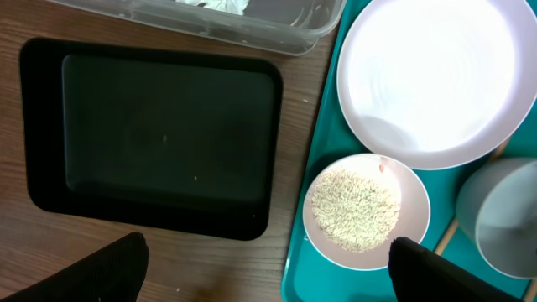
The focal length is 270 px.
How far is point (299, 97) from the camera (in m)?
0.296
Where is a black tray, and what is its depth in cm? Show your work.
Position in the image: (152, 121)
Opposite edges: (24, 124), (274, 152)
Span in pixels = sqrt((274 - 24)**2 + (152 - 124)**2) = 252 px
Real span ~ 26.6 cm
Depth = focal length * real span / span in pixels = 270 * 26.6 / 252 = 28.5 cm
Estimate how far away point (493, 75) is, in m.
0.268
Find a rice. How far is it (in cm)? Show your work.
Position in the image: (355, 204)
Opposite edges: (339, 245), (365, 178)
Span in pixels = sqrt((365 - 339)**2 + (245 - 178)**2) = 72 px
Real span ~ 7.8 cm
Depth = focal length * real span / span in pixels = 270 * 7.8 / 72 = 29.2 cm
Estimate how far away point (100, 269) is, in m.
0.070
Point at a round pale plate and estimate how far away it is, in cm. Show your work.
Position in the image: (370, 260)
Opposite edges: (315, 246), (416, 174)
Span in pixels = sqrt((416 - 315)**2 + (246 - 174)**2) = 124 px
Real span ~ 12.2 cm
Depth = focal length * real span / span in pixels = 270 * 12.2 / 124 = 26.6 cm
